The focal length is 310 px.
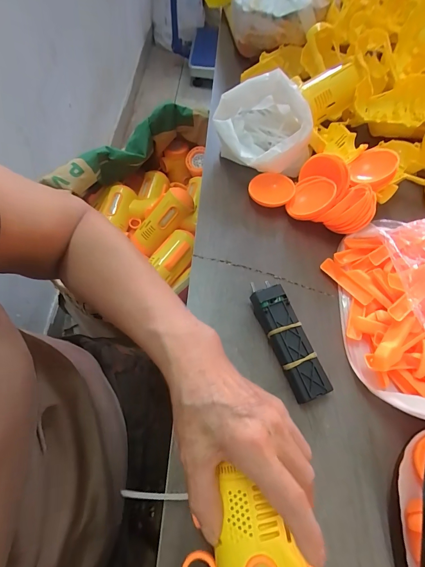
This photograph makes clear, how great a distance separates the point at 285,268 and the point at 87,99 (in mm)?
922

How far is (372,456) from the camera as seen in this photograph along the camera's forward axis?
0.264 meters

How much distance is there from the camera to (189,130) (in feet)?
2.063

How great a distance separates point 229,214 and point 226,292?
10.1cm

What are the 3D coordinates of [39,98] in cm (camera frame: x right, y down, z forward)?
(-48.0, -51.3, 85.8)

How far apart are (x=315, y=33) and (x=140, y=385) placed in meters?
0.549

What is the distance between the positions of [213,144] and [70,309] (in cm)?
54.4

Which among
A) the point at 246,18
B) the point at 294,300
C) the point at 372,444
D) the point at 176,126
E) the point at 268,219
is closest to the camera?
the point at 372,444

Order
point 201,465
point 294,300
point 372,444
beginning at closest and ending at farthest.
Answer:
point 201,465 < point 372,444 < point 294,300

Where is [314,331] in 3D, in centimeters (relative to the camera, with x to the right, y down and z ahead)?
(10.5, 4.9, 31.6)

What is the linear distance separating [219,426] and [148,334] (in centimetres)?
8.5

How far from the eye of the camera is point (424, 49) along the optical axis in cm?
42.7

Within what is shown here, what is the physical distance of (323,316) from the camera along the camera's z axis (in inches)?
12.72

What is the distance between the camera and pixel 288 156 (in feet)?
1.216

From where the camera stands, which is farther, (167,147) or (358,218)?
(167,147)

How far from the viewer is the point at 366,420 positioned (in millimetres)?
277

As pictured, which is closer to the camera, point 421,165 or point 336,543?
point 336,543

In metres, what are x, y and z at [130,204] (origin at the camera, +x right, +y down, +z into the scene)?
(-0.164, -0.157, 0.617)

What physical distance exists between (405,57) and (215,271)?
1.490ft

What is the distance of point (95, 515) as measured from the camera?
0.871ft

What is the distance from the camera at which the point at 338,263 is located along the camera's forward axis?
33.6 cm

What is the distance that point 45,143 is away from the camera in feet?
3.504

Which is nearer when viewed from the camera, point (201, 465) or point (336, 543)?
point (201, 465)
